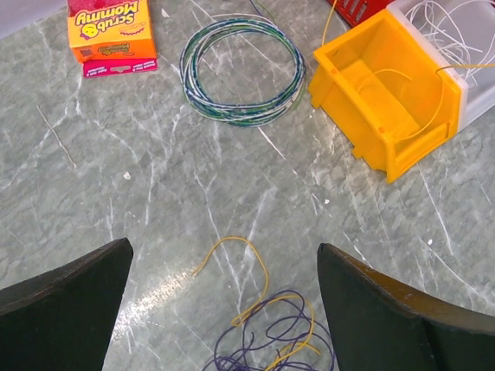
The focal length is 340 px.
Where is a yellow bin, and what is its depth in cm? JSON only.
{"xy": [378, 84], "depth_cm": 48.1}
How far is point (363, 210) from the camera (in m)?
0.438
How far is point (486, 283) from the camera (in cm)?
42.5
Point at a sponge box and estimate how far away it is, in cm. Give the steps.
Location: (117, 30)
Edges: (68, 32), (151, 31)
Span in the image = √((151 - 68)² + (32 - 31)²) = 83 px
Physical span ≈ 10.6 cm
Distance = focal length × physical span / span in the image = 340 × 10.6 / 83 = 43.4 cm
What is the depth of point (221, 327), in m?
0.395
